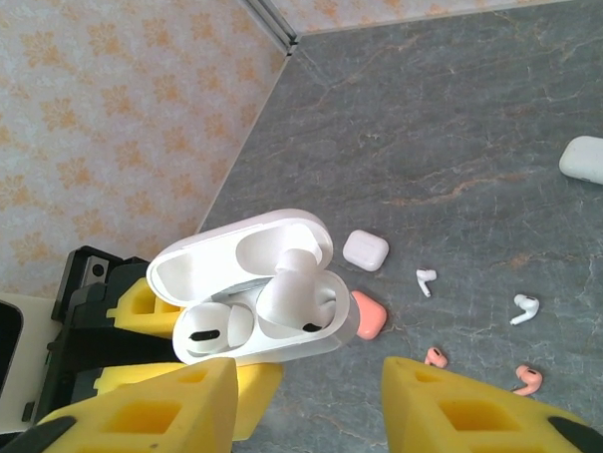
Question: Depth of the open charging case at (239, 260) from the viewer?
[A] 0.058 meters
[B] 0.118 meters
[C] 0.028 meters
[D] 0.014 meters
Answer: [B]

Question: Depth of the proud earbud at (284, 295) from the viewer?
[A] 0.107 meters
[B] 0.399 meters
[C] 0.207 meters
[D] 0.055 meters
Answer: [A]

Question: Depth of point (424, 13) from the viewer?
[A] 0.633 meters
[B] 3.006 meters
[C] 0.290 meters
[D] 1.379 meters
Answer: [A]

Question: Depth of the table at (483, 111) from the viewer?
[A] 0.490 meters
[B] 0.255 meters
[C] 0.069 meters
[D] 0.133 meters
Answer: [A]

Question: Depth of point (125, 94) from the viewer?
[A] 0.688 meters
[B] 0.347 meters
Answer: [A]

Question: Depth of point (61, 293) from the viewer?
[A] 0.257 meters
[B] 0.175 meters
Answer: [B]

